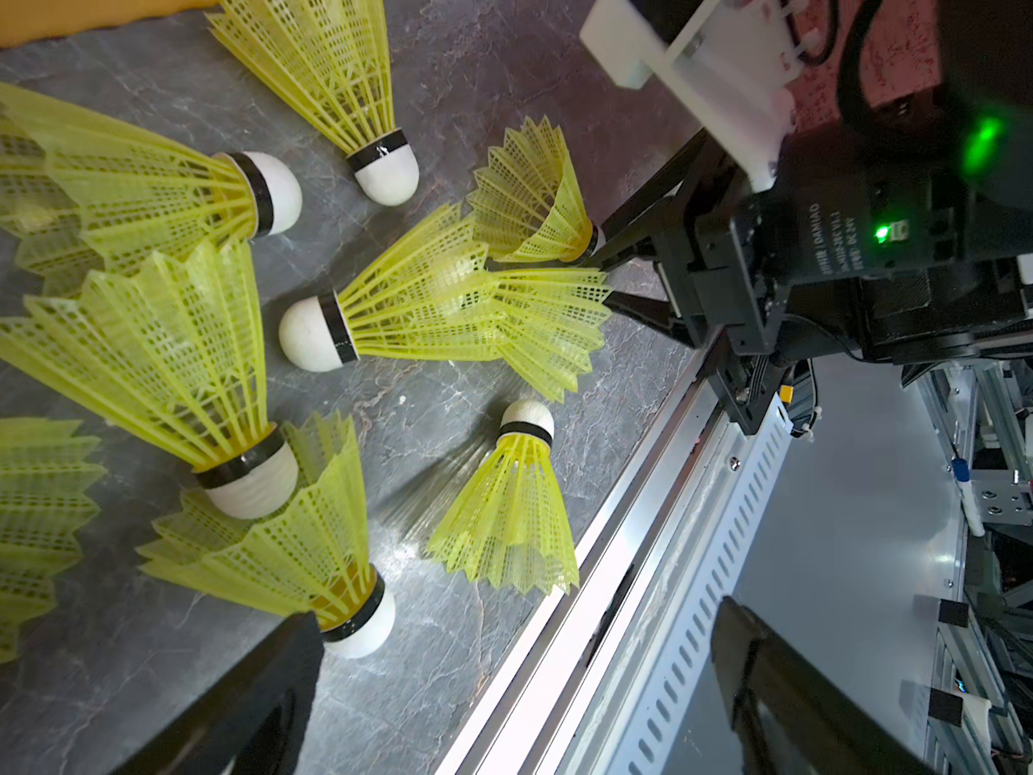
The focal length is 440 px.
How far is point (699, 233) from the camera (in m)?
0.160
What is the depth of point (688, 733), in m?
0.269
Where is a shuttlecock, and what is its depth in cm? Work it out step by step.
Position in the image: (310, 46)
Edge pixels: (301, 114), (386, 32)
Span in pixels = √((386 - 301)² + (114 - 32)²) = 118 px
Real span ≈ 4.4 cm
Distance from the camera = focal length · real span / span in pixels = 440 · 4.4 / 118 = 16.4 cm
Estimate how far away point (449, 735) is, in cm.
18.8
